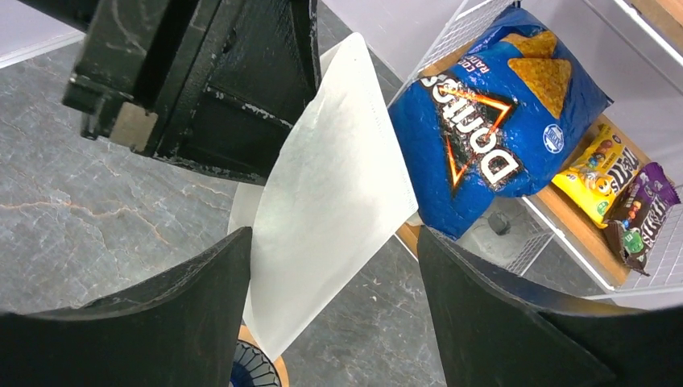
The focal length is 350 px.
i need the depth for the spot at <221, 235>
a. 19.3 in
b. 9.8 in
a. 19.3 in
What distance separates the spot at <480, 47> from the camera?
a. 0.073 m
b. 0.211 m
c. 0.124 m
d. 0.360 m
d. 0.360 m
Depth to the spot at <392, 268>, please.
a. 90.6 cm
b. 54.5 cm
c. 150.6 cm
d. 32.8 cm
b. 54.5 cm
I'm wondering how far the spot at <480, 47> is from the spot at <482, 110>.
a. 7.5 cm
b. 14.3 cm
a. 7.5 cm
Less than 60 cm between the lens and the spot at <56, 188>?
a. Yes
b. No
a. Yes
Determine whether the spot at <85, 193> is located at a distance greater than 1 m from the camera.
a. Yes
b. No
b. No
